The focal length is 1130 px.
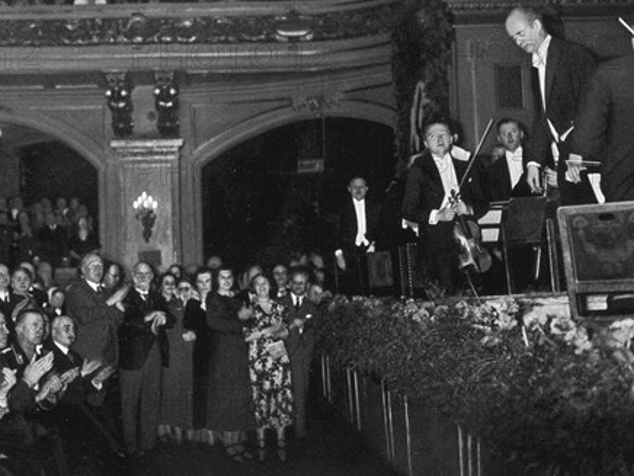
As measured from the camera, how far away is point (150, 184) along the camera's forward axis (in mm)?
17346

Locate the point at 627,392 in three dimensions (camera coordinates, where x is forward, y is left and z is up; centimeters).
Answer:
(432, -117, -58)

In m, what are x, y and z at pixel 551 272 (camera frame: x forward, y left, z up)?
(7.15, -1.47, -0.22)

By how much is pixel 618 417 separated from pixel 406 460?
2.87 m

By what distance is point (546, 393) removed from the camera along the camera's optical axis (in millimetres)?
4520

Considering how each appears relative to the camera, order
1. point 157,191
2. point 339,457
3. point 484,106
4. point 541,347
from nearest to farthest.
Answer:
point 541,347
point 339,457
point 484,106
point 157,191

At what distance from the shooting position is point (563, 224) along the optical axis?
558cm

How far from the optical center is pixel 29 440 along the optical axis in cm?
517

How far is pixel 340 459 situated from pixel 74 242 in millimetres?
9623

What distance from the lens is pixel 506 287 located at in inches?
331

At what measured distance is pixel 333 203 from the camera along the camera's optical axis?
17924 millimetres

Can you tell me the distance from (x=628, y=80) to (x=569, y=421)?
2603mm

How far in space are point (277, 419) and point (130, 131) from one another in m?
9.71

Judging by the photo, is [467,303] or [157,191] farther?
[157,191]

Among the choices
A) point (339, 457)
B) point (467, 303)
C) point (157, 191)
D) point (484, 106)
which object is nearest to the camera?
point (467, 303)

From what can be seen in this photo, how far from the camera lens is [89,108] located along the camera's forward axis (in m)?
17.8

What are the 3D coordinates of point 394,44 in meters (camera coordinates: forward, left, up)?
(15.63, -1.07, 2.67)

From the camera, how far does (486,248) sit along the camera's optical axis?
346 inches

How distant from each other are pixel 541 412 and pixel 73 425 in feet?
9.95

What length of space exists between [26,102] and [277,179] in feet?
13.6

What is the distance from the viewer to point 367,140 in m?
18.1

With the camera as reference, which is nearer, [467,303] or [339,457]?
[467,303]

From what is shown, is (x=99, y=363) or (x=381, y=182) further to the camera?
(x=381, y=182)
